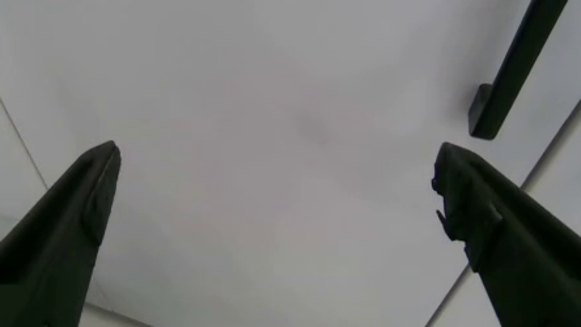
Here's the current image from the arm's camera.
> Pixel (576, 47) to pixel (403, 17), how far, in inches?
approximately 3.0in
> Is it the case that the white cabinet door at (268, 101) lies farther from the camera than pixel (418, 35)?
yes
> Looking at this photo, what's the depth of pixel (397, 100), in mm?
approximately 241mm
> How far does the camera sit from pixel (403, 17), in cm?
approximately 21.2cm
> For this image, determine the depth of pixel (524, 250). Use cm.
approximately 8.7cm
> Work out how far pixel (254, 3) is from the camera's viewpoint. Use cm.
approximately 22.6cm
